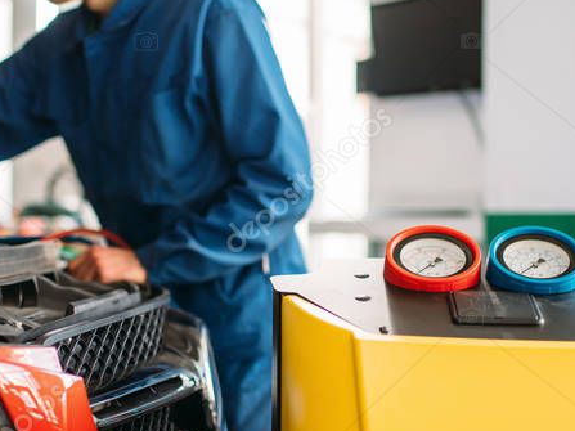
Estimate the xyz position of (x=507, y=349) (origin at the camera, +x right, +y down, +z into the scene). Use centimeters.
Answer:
(19, 12, 74)

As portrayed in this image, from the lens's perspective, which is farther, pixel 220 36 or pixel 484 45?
pixel 484 45

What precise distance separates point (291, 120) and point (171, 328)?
0.44 meters

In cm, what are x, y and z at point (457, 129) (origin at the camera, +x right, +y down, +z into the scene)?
(57, -29, 291)

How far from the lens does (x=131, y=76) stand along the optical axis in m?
1.47

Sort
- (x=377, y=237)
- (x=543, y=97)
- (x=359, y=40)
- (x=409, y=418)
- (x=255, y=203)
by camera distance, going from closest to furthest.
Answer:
(x=409, y=418), (x=255, y=203), (x=543, y=97), (x=377, y=237), (x=359, y=40)

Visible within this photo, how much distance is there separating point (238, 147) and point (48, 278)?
0.46 meters

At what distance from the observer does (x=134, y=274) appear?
3.96ft

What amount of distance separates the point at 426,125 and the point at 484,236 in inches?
18.3

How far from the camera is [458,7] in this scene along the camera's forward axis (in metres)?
2.79

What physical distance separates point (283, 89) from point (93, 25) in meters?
0.40

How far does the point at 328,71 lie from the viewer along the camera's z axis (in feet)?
13.2

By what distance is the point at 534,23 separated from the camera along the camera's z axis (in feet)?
8.46

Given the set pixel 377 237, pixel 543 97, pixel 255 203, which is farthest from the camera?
pixel 377 237

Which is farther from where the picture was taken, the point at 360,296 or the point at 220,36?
the point at 220,36

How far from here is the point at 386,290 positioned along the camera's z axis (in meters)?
0.88

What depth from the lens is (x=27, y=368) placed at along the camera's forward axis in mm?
714

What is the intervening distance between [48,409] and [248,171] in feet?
2.31

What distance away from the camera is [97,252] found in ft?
3.89

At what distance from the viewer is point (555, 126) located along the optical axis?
254 centimetres

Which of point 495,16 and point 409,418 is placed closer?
point 409,418

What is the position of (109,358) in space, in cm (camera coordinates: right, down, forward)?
(-20, 16, 92)

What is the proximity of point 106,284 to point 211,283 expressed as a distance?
1.05ft
